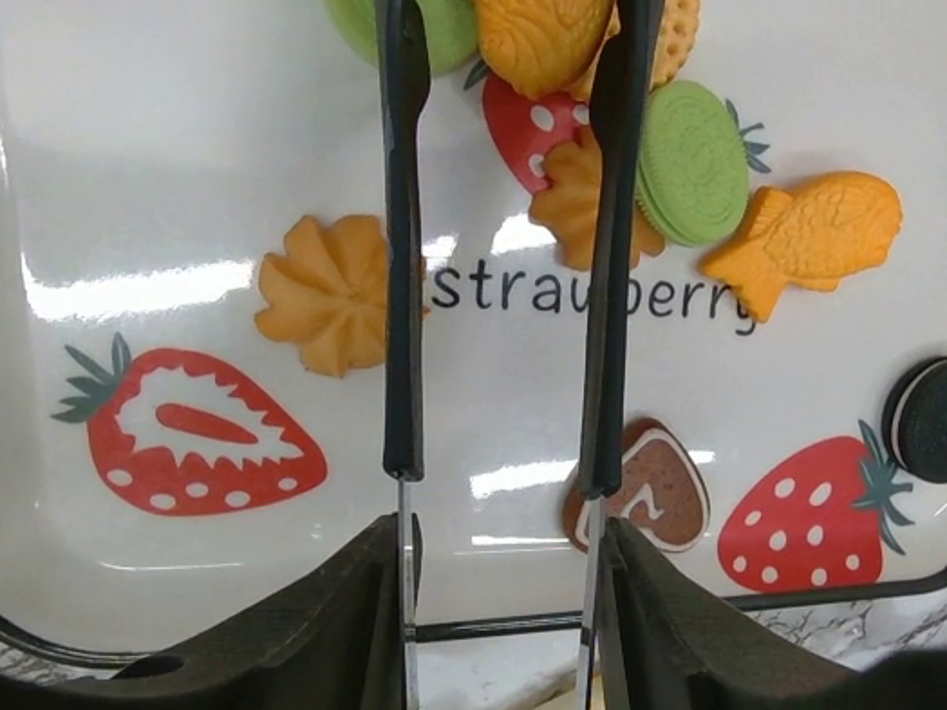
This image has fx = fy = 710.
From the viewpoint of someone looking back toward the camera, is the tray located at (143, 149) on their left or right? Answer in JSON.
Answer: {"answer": "right"}
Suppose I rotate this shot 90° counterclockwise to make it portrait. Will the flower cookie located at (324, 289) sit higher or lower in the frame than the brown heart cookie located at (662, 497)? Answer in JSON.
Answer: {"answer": "lower"}
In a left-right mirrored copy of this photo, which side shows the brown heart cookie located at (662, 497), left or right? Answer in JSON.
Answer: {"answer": "left"}
